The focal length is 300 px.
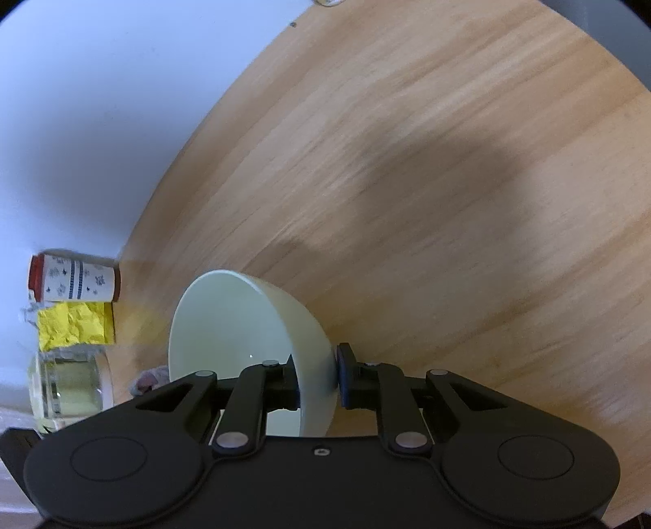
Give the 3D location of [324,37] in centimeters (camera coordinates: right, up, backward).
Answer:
(-0.2, 21.1, -19.5)

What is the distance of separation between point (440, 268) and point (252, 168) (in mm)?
176

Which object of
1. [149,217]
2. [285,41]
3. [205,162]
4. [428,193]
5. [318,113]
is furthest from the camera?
[149,217]

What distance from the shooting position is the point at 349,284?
6.71 inches

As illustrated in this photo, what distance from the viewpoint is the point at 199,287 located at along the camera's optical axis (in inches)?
6.06

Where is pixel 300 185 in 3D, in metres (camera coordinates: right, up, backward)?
(-0.018, 0.067, -0.199)

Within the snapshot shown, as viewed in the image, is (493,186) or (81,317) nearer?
(493,186)

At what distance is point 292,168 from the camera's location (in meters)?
0.205

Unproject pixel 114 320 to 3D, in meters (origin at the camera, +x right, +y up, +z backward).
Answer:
(-0.416, -0.073, -0.483)

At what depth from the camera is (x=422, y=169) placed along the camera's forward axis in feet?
0.476

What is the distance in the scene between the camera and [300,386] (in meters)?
0.096

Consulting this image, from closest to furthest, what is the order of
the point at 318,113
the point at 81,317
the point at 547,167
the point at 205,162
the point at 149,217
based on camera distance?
the point at 547,167, the point at 318,113, the point at 205,162, the point at 149,217, the point at 81,317

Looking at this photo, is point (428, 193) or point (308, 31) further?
point (308, 31)

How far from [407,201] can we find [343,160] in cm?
5.3

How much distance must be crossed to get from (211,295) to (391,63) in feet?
0.609

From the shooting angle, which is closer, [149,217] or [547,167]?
[547,167]

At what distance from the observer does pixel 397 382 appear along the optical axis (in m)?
0.085

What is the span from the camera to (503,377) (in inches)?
4.50

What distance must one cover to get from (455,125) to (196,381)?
164mm

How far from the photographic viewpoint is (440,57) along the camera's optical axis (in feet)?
0.444

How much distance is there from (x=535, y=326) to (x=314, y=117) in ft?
0.628

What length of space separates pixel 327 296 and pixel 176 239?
0.230 meters

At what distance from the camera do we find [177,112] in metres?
0.293
